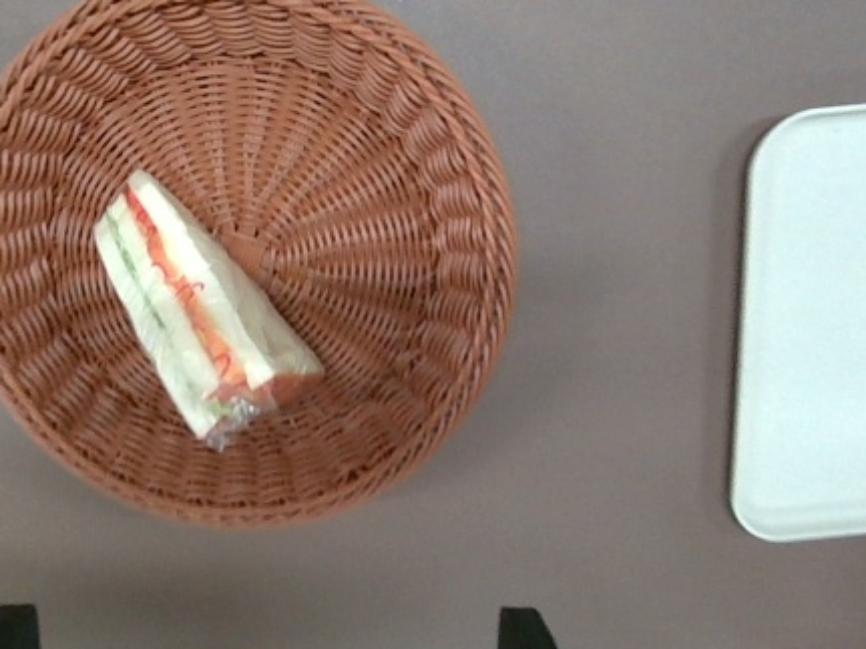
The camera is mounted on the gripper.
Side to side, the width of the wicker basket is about 288 mm.
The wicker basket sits 402 mm from the camera.
